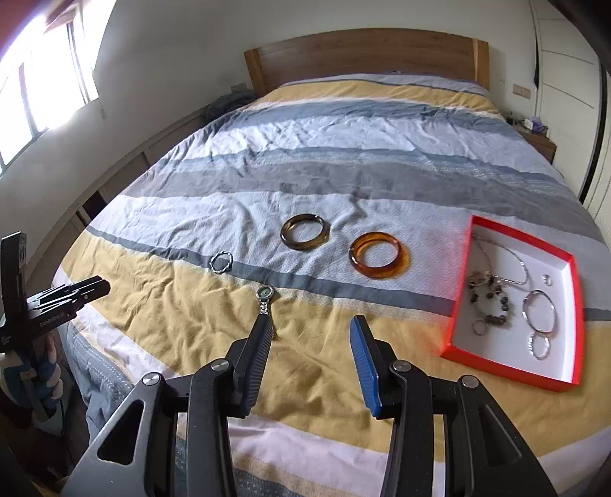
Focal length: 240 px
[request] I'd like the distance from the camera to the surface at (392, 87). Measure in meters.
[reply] ~1.018 meters
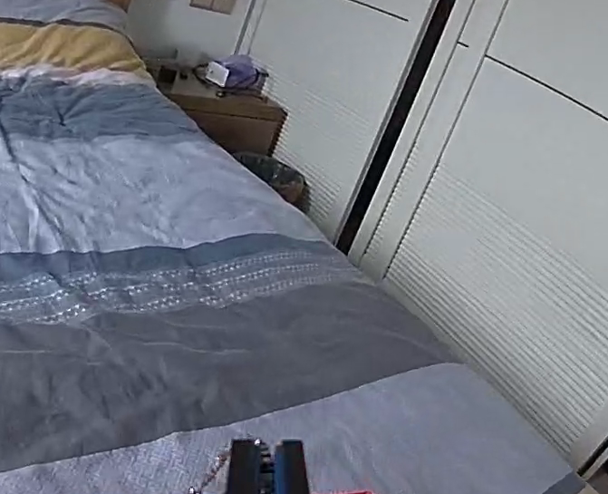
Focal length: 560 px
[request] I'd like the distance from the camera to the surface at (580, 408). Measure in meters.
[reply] ~1.079 meters
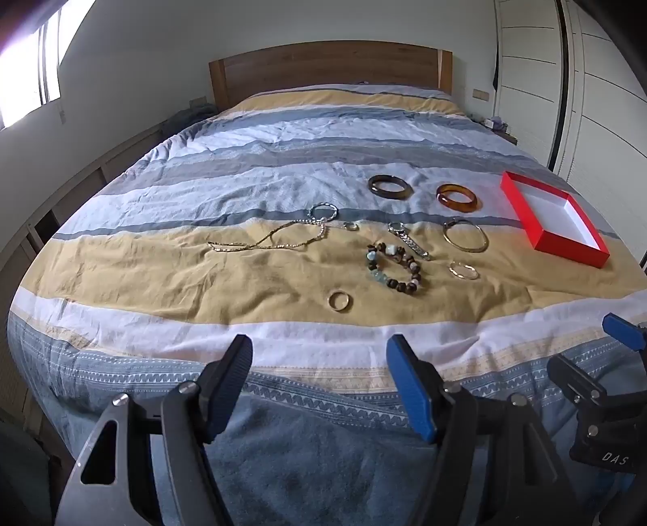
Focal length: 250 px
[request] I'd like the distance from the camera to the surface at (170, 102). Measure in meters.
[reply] ~1.450 meters
